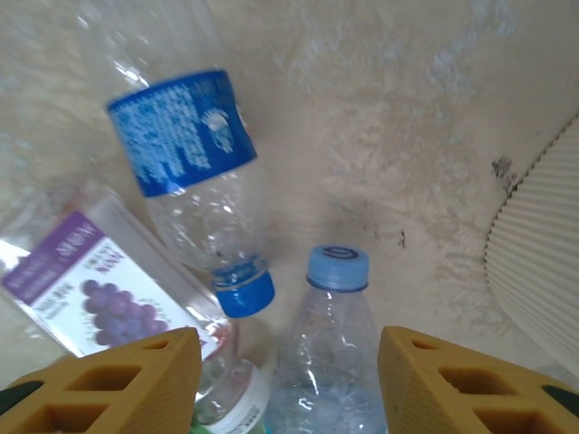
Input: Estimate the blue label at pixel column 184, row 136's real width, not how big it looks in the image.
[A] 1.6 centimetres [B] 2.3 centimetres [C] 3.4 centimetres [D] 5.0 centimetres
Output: D
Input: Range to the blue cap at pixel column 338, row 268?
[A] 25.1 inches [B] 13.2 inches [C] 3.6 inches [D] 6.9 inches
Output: D
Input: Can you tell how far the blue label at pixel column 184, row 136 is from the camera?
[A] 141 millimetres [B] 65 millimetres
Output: A
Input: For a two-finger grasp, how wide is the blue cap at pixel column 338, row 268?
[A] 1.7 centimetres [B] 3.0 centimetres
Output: B
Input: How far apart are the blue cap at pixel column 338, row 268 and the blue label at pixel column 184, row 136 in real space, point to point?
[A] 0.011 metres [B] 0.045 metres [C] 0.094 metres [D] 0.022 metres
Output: C
